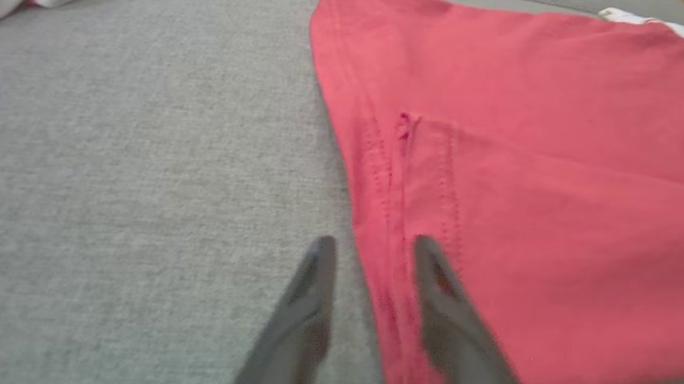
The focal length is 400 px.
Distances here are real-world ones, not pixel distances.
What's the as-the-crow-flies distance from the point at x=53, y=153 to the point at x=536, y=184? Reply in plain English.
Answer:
From the point at x=53, y=153 to the point at x=536, y=184 it is 164mm.
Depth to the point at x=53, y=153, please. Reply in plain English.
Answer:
From the viewpoint of this photo, the point at x=53, y=153 is 137mm away.
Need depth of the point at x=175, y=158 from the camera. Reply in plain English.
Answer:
The distance from the camera to the point at x=175, y=158 is 141mm.
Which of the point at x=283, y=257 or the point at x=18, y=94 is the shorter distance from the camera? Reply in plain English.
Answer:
Between the point at x=283, y=257 and the point at x=18, y=94, the one that comes first in depth is the point at x=283, y=257.
